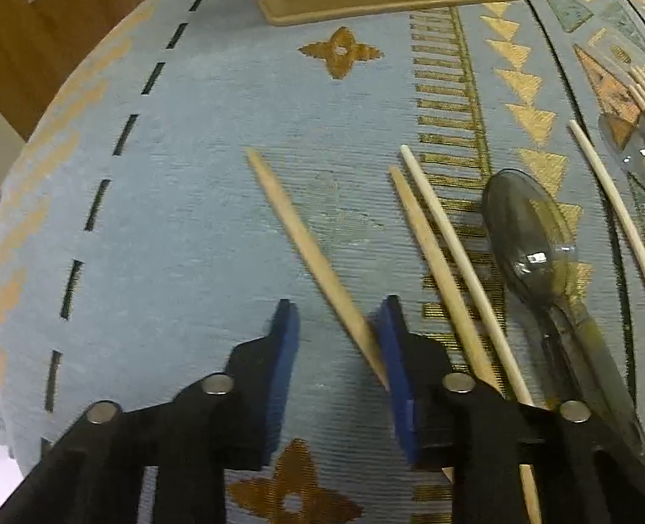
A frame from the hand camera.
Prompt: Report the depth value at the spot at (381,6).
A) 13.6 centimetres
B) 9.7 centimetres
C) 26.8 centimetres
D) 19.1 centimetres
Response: D

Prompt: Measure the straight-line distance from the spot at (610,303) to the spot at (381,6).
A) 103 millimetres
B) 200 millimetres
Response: B

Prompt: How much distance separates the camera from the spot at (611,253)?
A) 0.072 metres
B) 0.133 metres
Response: B

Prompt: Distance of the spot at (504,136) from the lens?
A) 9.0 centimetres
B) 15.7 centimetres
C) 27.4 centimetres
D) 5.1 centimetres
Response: B

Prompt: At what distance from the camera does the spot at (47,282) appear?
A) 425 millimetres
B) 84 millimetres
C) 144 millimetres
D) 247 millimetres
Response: C

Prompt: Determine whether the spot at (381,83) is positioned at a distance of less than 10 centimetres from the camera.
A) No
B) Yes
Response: A

